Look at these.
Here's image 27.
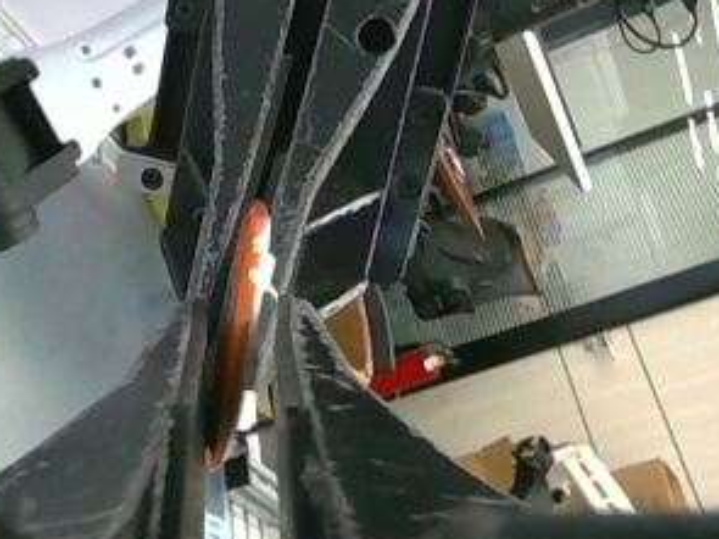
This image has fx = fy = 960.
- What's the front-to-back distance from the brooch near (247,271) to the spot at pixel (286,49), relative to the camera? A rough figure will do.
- 4cm
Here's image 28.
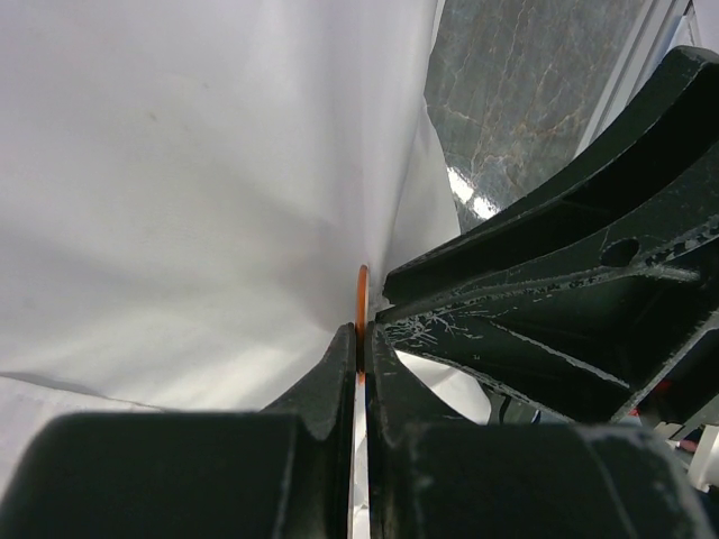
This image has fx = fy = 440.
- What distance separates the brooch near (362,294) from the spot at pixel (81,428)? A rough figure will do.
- 11cm
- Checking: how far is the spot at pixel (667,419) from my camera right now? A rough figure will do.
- 13cm
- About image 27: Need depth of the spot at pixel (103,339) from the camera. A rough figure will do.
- 74cm
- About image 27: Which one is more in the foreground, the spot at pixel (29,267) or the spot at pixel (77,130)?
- The spot at pixel (77,130)
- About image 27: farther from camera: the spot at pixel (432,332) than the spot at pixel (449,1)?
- Yes
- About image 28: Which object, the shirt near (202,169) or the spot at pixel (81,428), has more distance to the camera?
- The shirt near (202,169)
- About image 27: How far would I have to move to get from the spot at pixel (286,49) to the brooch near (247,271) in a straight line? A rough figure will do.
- 6cm
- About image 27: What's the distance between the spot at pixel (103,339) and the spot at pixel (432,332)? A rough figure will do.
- 337cm
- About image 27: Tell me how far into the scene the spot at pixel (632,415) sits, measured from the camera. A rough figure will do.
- 368cm
